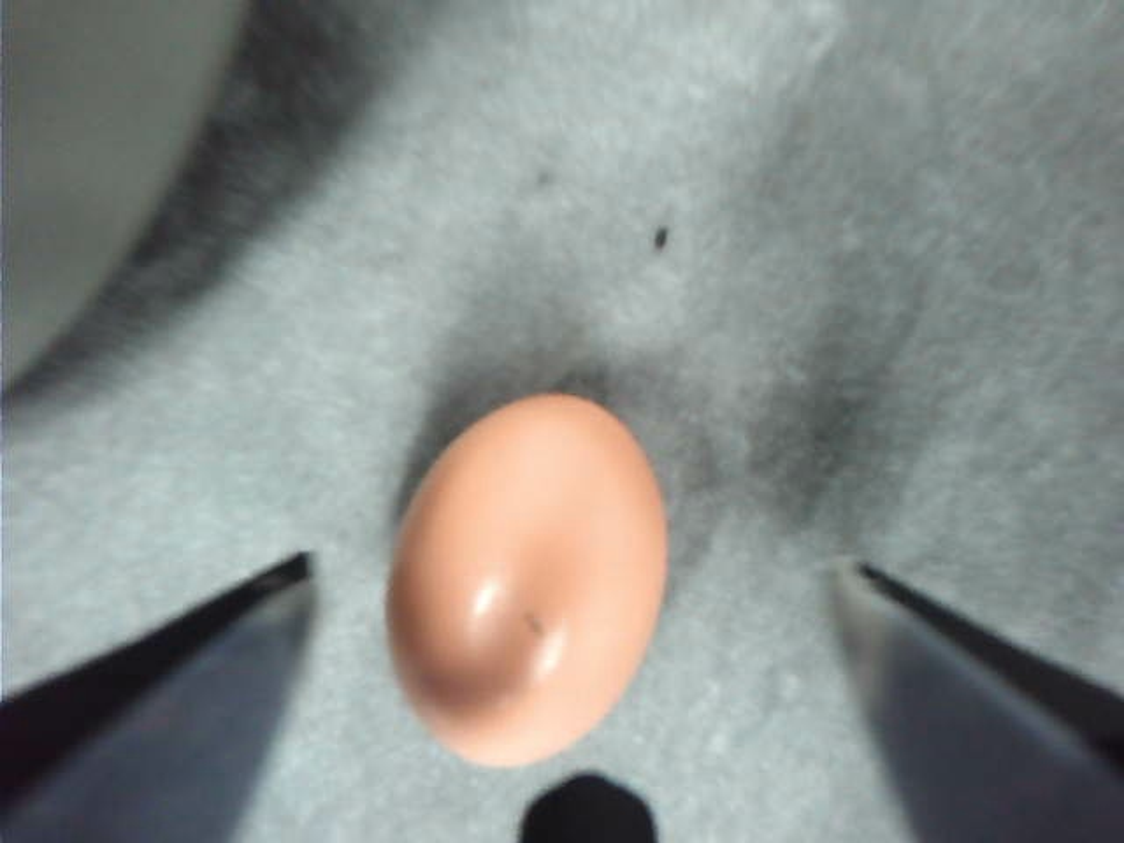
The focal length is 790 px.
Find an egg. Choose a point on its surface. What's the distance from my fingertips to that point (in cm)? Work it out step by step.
Where the fingertips would meet: pixel (575, 571), depth ≈ 13.4 cm
Egg: pixel (529, 576), depth ≈ 11.5 cm
Forward = object depth - fingertip depth = 11.5 - 13.4 = -1.9 cm
Right of the fingertips ≈ -0.7 cm
Down from the fingertips ≈ -0.3 cm
Total distance = √(forward² + right² + down²) = √((-1.9)² + (-0.7)² + (-0.3)²) = 2.0 cm
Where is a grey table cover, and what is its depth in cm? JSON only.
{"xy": [843, 264], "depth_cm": 14.4}
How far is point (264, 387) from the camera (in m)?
0.152
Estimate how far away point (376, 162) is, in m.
0.149
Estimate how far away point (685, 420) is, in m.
0.147
